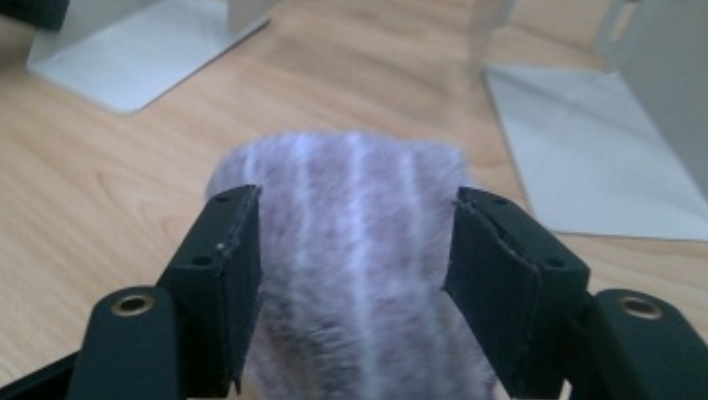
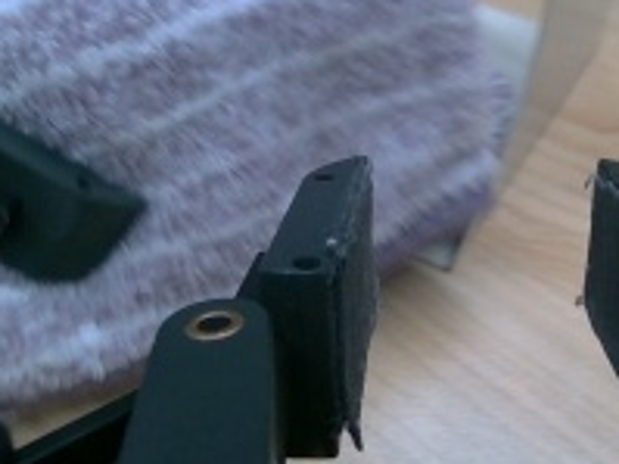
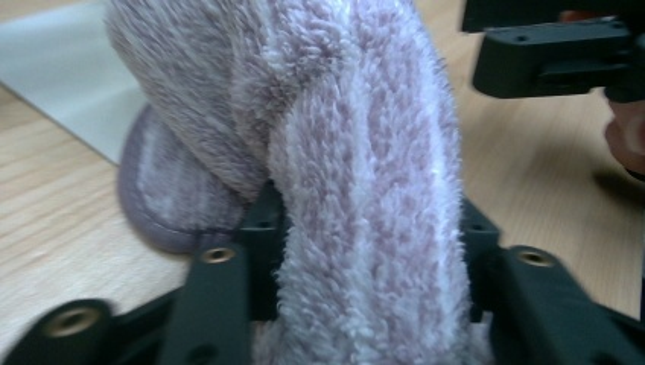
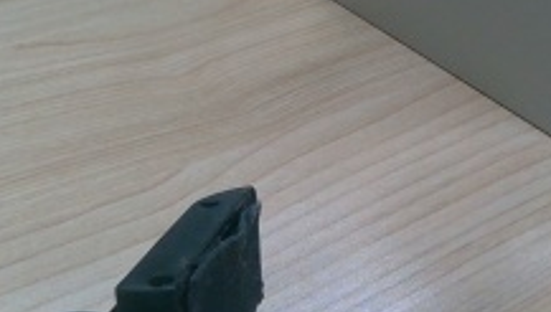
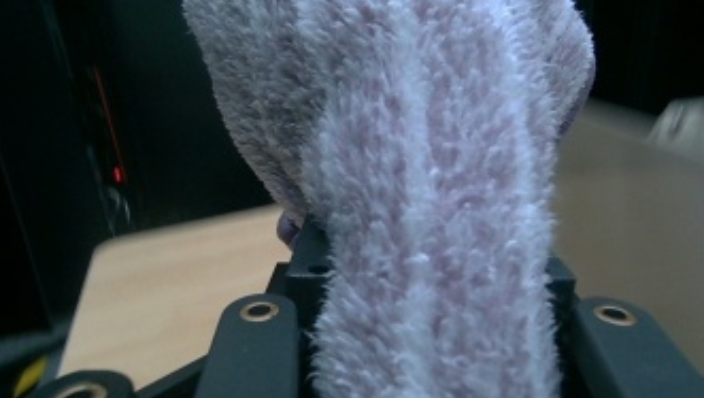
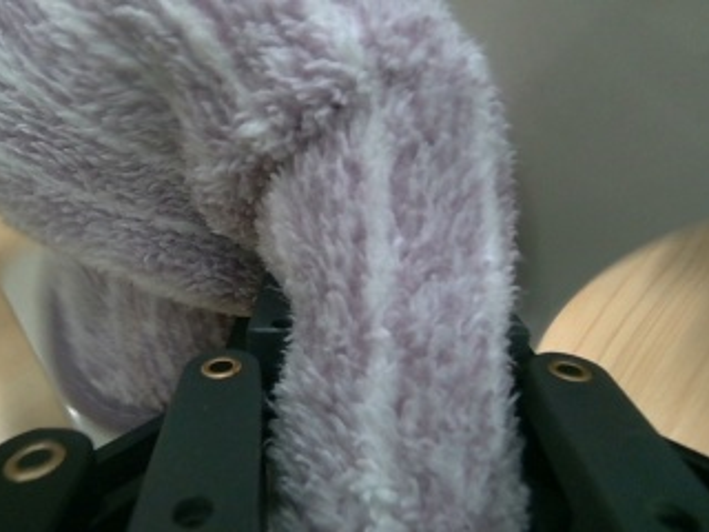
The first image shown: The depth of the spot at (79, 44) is 11.4 in.
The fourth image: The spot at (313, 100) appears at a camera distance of 8.0 in.
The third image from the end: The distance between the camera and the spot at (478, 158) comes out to 7.0 in.
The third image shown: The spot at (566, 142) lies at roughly 8.4 in from the camera.
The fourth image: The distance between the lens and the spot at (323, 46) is 9.0 in.
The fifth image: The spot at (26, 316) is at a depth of 47.3 in.
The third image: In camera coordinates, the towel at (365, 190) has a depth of 2.6 in.
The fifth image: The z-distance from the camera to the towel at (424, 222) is 2.7 in.
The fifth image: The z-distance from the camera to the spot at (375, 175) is 2.9 in.
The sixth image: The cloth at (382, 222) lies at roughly 2.8 in from the camera.
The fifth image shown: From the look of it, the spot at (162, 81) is 64.7 in from the camera.
